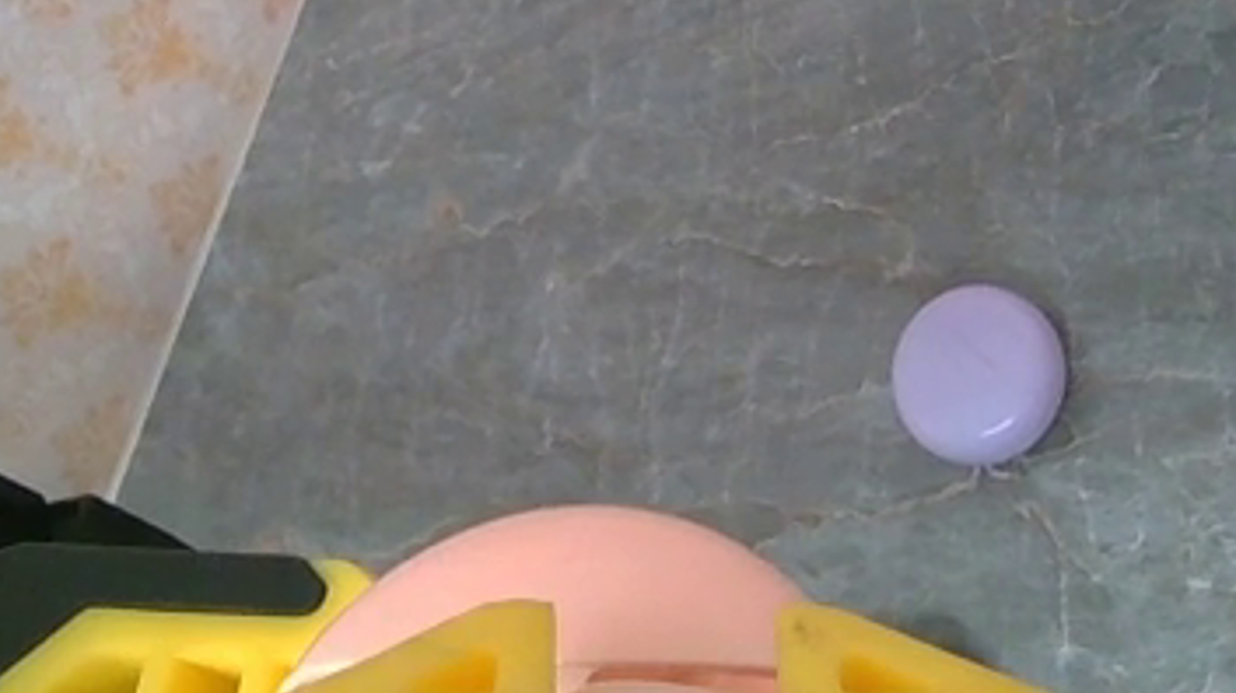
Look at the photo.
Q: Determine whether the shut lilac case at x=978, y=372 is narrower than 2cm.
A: No.
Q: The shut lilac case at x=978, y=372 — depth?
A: Roughly 37.0cm.
